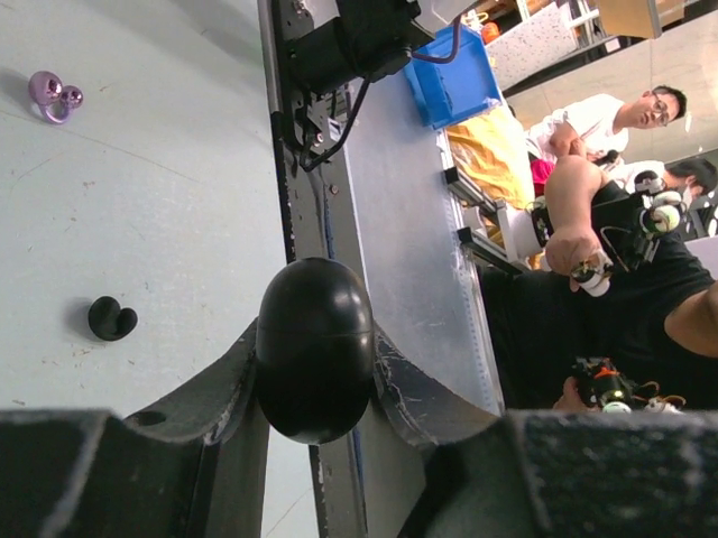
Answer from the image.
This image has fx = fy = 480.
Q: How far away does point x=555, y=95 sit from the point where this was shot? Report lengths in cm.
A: 416.4 centimetres.
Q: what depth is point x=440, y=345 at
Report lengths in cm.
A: 68.3 centimetres.
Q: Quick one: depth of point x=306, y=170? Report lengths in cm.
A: 48.0 centimetres.
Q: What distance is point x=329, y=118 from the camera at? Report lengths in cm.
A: 54.7 centimetres.
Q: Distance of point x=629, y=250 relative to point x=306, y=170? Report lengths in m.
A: 0.754 metres.
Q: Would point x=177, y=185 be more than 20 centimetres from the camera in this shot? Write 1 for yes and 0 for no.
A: 1
